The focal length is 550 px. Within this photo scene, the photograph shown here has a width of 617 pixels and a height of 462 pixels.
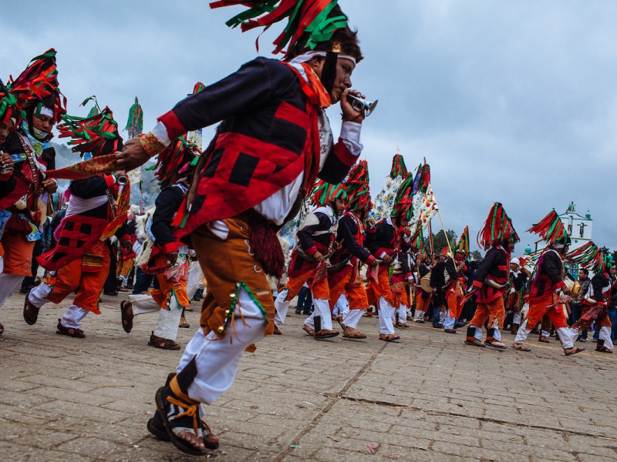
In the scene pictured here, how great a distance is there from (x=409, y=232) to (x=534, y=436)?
8927mm

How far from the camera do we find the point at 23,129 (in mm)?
4734

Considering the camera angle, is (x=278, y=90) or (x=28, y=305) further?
(x=28, y=305)

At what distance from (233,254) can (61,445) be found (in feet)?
3.68

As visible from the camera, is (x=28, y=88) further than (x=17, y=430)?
Yes

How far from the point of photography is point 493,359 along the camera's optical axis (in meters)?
7.80

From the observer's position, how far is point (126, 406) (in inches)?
124

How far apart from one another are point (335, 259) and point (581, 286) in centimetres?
1056

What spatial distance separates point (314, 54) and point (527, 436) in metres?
2.61

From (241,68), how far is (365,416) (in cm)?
227

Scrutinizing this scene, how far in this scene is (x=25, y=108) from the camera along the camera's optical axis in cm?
474

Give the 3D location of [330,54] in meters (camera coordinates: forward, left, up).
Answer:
(2.77, -0.11, 0.90)

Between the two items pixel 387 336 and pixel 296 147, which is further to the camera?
pixel 387 336

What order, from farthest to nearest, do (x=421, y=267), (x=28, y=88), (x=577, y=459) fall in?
(x=421, y=267) > (x=28, y=88) > (x=577, y=459)

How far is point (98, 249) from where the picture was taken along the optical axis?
226 inches

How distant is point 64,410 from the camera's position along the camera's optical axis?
2.94 meters

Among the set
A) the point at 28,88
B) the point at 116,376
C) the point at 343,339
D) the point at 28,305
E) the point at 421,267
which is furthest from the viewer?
the point at 421,267

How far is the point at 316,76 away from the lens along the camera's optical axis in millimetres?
2699

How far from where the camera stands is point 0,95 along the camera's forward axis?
397 cm

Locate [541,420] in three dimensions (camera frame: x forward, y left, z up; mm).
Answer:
(3887, -1658, -1346)

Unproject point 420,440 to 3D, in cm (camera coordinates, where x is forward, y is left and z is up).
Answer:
(306, -63, -117)

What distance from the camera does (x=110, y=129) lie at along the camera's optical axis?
5555mm

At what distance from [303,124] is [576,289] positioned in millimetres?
13053
